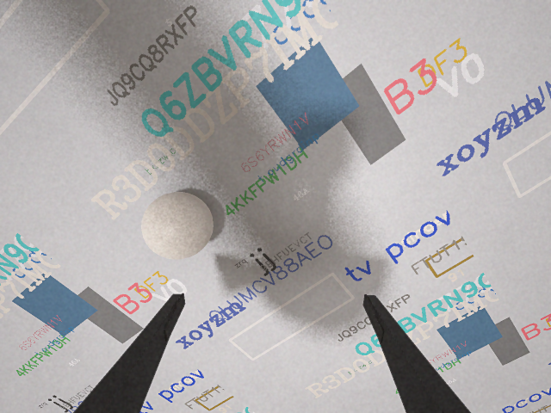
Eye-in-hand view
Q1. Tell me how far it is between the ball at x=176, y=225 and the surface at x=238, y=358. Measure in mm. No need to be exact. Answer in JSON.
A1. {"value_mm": 161}

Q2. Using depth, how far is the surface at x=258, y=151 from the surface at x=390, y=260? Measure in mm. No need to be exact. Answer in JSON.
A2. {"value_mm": 134}

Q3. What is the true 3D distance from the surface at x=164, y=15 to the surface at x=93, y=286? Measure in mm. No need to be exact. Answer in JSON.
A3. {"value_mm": 198}

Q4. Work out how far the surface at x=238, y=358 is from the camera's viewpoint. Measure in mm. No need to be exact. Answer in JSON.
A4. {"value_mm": 241}

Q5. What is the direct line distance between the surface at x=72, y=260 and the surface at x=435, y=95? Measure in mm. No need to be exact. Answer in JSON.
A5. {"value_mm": 279}

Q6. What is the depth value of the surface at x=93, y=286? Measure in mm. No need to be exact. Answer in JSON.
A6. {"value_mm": 207}

